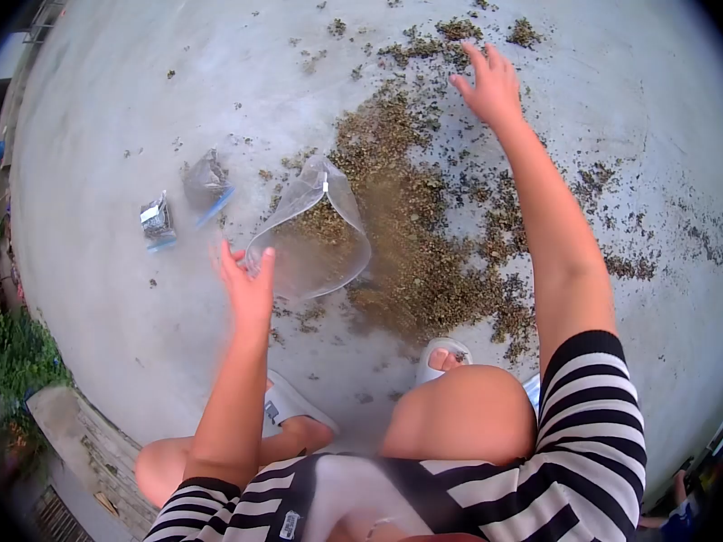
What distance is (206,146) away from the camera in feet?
1.740

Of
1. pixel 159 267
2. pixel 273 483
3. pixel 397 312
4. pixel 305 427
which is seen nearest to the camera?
pixel 273 483

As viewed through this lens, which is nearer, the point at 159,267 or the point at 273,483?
the point at 273,483

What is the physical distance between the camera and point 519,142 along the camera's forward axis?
28.7 centimetres

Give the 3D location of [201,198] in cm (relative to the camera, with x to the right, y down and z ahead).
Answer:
(-34.6, -15.6, 51.4)

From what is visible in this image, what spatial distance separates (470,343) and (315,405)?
408mm

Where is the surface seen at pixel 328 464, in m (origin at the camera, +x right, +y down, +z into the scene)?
(-0.030, 0.174, 0.205)

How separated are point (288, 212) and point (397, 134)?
9.17 inches

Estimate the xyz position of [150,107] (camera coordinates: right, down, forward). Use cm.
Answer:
(-61.5, -47.2, 52.1)

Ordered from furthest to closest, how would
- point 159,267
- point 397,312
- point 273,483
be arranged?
point 159,267 > point 397,312 > point 273,483

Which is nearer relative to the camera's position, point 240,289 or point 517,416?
point 517,416

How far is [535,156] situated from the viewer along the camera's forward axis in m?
0.276

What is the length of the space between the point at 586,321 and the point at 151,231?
84.3cm

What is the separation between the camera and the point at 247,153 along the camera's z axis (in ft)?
1.703

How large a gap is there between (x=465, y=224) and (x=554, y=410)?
38.0 cm

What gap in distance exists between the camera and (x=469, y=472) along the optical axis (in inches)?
5.75

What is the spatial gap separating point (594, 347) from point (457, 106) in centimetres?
45.0

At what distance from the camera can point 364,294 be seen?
1.797ft

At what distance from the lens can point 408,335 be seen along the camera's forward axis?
0.543 m

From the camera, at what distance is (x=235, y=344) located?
33.6 cm

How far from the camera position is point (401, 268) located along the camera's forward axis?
1.656ft

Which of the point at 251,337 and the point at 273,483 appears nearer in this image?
the point at 273,483

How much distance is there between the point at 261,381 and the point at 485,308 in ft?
1.411
